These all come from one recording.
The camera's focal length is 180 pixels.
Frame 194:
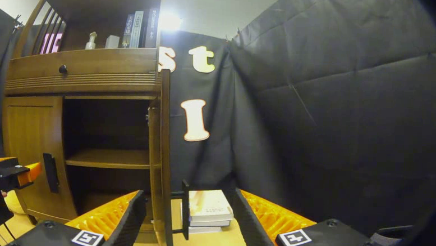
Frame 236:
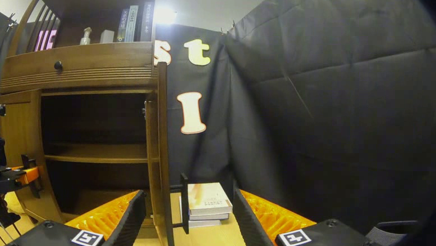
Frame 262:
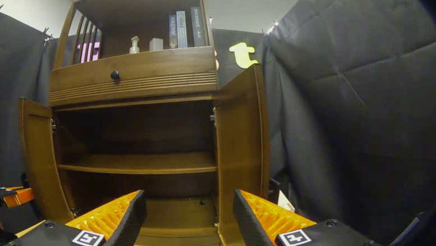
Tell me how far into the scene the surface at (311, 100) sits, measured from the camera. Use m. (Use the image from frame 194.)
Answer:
0.632
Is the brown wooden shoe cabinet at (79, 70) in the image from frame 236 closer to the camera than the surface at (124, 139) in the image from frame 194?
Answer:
yes
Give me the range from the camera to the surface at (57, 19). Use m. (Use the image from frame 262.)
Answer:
0.959
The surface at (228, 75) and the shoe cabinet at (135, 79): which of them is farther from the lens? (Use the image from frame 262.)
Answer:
surface at (228, 75)
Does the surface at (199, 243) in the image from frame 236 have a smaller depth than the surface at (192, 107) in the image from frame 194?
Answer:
yes
